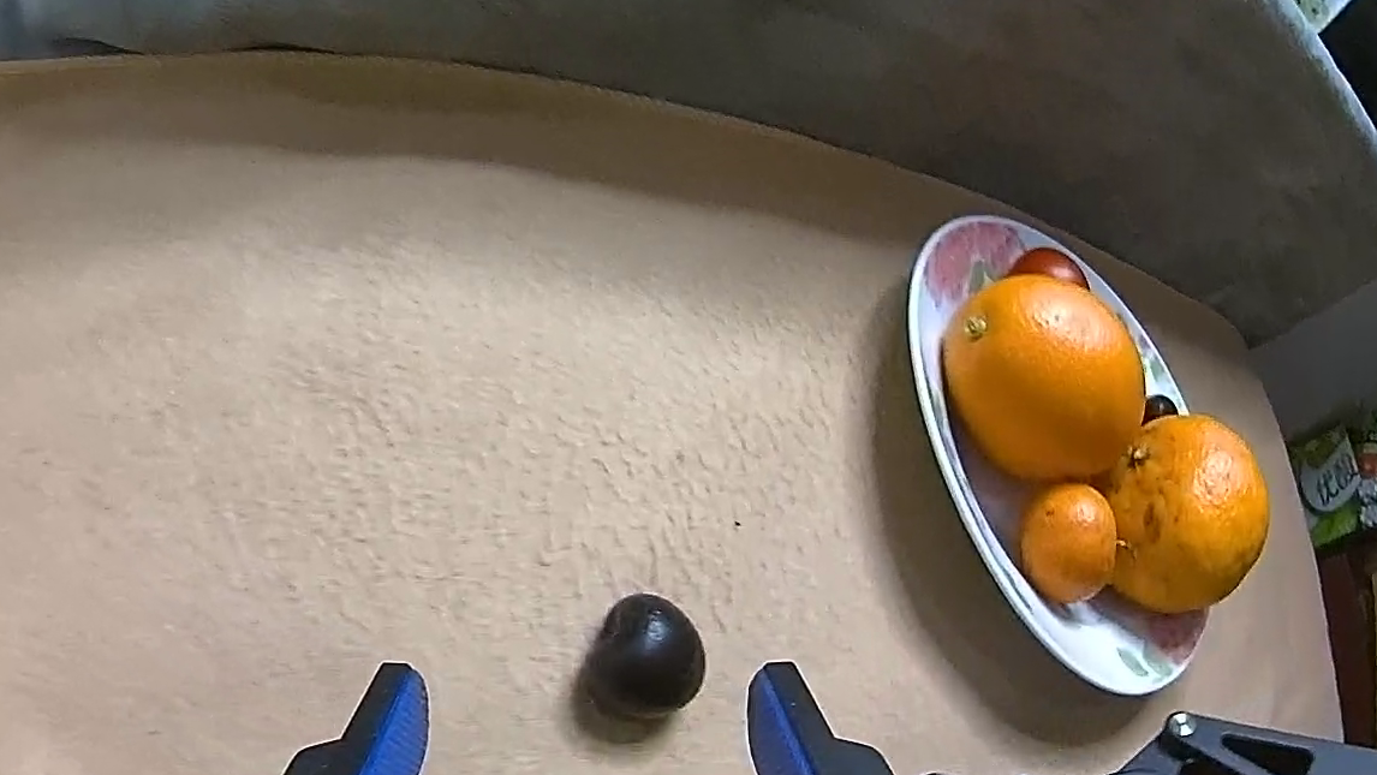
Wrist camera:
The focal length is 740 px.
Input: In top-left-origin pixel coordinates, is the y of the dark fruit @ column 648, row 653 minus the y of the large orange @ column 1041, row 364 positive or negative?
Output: Positive.
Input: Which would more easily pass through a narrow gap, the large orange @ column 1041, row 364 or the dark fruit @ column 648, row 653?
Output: The dark fruit.
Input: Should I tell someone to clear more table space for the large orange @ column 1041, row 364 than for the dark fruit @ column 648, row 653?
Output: Yes.
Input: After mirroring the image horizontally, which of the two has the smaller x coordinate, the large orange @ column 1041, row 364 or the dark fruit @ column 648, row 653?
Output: The large orange.
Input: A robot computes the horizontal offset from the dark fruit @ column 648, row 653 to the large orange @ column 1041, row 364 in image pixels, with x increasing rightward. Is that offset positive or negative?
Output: Positive.
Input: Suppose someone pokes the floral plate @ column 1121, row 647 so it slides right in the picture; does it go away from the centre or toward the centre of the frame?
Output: Away from the centre.
